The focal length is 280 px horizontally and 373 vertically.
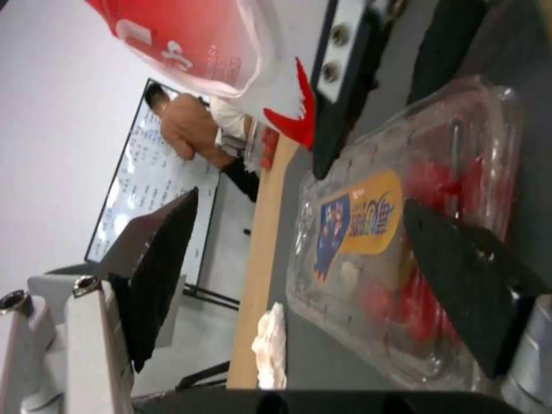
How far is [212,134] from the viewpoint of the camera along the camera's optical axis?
2.449m

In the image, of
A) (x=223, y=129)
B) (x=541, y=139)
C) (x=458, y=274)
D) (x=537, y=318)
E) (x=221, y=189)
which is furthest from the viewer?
(x=221, y=189)

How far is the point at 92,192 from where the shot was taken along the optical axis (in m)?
2.670

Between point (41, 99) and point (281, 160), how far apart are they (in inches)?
128.88

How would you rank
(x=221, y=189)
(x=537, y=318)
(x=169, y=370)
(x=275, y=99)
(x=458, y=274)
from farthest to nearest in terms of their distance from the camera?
1. (x=221, y=189)
2. (x=169, y=370)
3. (x=275, y=99)
4. (x=458, y=274)
5. (x=537, y=318)

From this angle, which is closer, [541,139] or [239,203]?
[541,139]

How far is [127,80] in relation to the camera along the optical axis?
124.02 inches

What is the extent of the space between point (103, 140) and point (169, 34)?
121.86 inches

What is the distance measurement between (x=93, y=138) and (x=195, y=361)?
198.4 cm

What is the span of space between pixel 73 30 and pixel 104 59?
408mm

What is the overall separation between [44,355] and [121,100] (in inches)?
138.38

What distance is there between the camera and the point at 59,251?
2441 millimetres

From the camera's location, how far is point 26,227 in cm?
241.2

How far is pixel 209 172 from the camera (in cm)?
319.7

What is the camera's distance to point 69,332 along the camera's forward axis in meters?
0.063

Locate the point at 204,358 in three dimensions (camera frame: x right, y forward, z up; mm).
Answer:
(-698, 2800, -1128)

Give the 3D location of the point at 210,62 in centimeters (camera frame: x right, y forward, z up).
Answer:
(-6.6, 28.8, 11.3)

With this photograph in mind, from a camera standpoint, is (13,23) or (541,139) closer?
(541,139)

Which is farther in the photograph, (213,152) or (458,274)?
(213,152)

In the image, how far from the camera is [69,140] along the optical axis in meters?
2.744

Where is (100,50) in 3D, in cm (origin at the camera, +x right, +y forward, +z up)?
(-197.1, 314.8, 135.3)

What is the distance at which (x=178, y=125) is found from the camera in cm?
237.4

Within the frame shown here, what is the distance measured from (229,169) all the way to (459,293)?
259.6 cm
